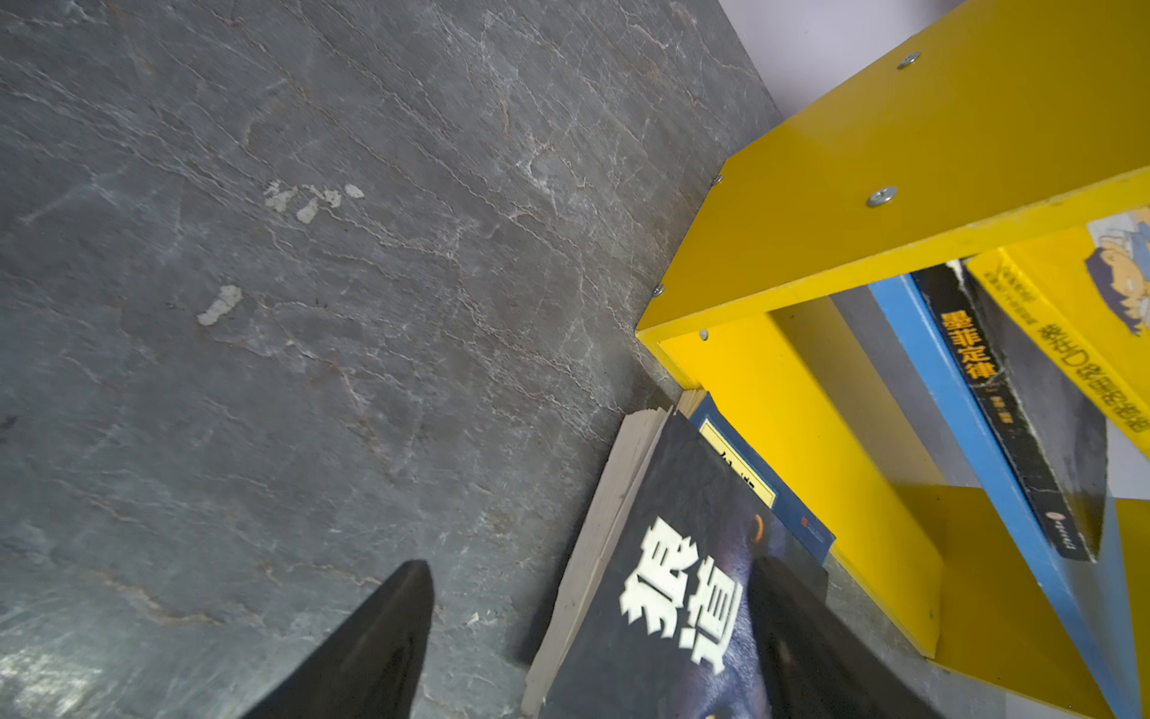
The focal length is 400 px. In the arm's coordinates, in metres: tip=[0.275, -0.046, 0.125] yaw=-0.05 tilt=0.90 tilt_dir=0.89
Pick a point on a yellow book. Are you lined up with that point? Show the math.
Yellow book: pixel (1048, 295)
Going straight down, the gripper lands at: (433, 519)
Gap right in the image ≈ 0.151 m
Gap up in the image ≈ 0.078 m
Image right, in the arm's axes = (cos(yaw), sin(yaw)) = (cos(-0.05), sin(-0.05)) = (0.999, -0.050)
Image up, in the arm's axes = (-sin(yaw), cos(yaw)) = (0.050, 0.999)
Move = gap right × image right + gap up × image up = 0.151 × (0.999, -0.050) + 0.078 × (0.050, 0.999) = (0.155, 0.070) m
New position = tip + move = (0.275, -0.046) + (0.155, 0.070) = (0.430, 0.024) m
Distance to move = √(0.155² + 0.070²) = 0.170 m
Lined up (within 0.02 m)? 0.170 ≥ 0.02, so no
